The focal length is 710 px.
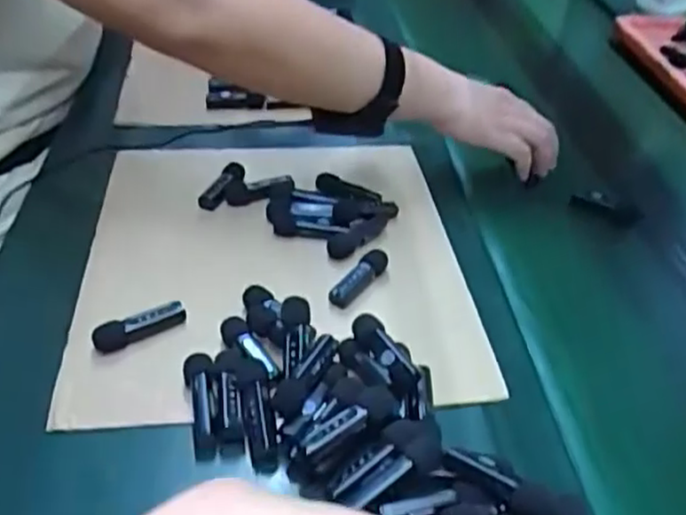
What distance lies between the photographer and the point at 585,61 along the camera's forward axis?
128.6 cm

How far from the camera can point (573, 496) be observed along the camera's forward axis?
0.390 m

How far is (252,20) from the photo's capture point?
0.580 m

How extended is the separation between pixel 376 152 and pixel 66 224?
311 millimetres

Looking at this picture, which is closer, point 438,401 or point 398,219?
point 438,401

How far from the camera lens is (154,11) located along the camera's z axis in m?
0.559

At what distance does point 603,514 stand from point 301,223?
0.327m

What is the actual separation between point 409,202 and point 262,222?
0.139 meters

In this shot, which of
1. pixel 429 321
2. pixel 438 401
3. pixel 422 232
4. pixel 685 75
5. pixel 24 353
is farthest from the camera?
pixel 685 75

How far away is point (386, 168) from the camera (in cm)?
71.3

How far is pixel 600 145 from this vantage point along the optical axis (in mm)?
1412

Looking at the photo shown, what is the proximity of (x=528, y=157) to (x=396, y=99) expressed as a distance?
0.140 meters

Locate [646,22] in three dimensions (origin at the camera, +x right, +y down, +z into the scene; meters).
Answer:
(0.474, -0.366, 1.106)

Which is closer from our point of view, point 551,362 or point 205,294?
point 551,362

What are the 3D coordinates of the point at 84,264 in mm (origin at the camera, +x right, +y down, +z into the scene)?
(-232, 6, 644)

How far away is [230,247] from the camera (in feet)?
2.043

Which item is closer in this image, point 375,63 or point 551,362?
point 551,362

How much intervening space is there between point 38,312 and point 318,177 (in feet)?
0.963

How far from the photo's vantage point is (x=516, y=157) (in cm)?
66.9

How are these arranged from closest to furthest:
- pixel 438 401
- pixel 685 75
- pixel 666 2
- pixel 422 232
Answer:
pixel 438 401, pixel 422 232, pixel 685 75, pixel 666 2

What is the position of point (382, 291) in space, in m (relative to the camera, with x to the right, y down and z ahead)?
(0.032, 0.027, 0.559)

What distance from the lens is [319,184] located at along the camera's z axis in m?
0.666

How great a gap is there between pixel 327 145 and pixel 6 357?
1.269 ft
